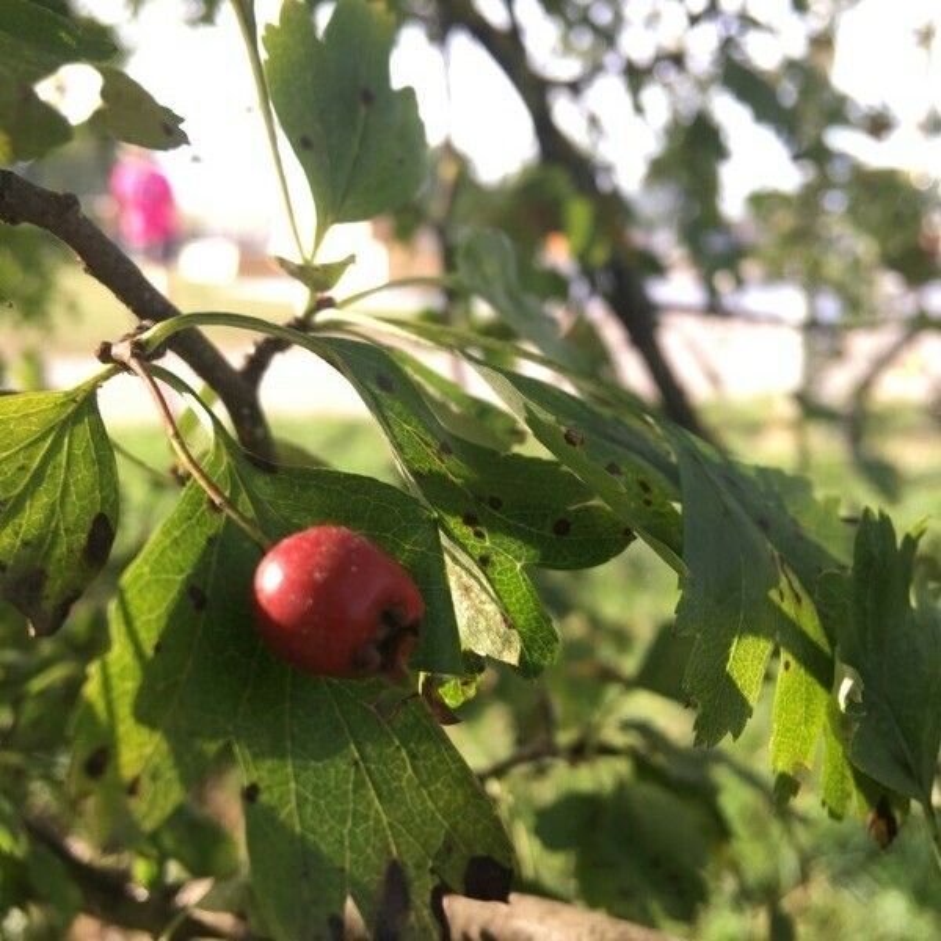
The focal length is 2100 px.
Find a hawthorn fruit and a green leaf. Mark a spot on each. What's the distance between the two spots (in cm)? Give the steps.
Hawthorn fruit: pixel (337, 606), depth ≈ 12.7 cm
Green leaf: pixel (485, 497), depth ≈ 14.0 cm
Offset across the image ≈ 1.1 cm
Depth offset = 14.0 - 12.7 = 1.3 cm
Straight-line distance = sqrt(offset across the image^2 + depth offset^2) = sqrt(1.1^2 + 1.3^2) = 1.7 cm
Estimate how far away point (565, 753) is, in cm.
20.3
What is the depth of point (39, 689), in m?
0.20
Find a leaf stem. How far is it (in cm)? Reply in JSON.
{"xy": [188, 454], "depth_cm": 13.6}
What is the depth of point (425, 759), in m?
0.14
